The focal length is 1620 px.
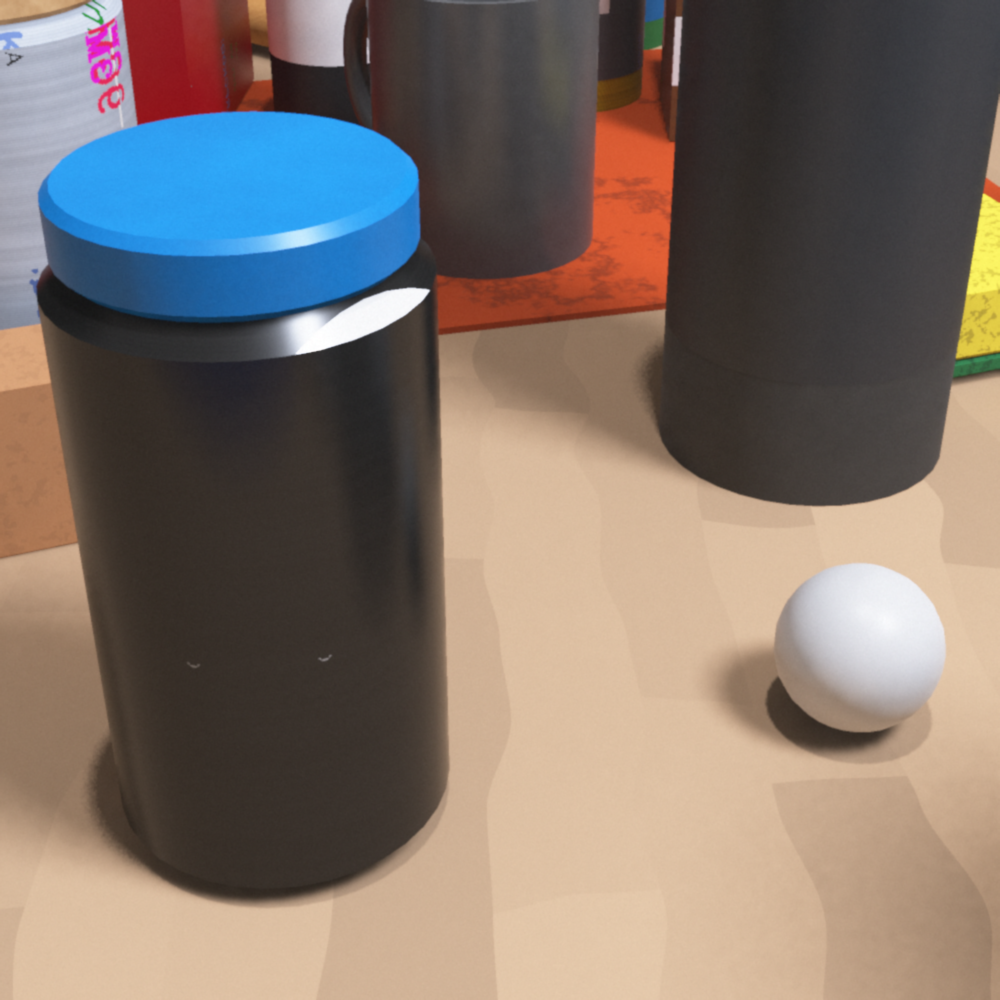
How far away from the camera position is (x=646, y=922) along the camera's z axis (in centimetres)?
33.8

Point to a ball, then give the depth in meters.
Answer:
(859, 647), 0.365 meters

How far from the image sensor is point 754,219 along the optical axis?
1.431 feet

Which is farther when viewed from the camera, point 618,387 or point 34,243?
point 618,387

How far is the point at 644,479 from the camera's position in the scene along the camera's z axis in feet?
1.602

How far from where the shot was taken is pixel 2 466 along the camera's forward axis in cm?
43.9

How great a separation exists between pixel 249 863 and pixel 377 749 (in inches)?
1.44

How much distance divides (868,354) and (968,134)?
0.210ft

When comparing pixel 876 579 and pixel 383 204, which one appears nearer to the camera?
pixel 383 204

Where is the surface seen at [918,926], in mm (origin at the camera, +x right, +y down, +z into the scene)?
(87, 89, 337)

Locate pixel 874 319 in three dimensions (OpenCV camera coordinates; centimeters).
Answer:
(10.3, -4.9, 44.4)

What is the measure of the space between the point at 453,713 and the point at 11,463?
14.3cm

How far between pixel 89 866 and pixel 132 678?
0.058 metres

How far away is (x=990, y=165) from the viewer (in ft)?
2.336

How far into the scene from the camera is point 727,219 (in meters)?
0.442

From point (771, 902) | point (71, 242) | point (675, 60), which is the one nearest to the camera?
point (71, 242)

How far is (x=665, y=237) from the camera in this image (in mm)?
638

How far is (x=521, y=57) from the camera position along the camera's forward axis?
56.3cm
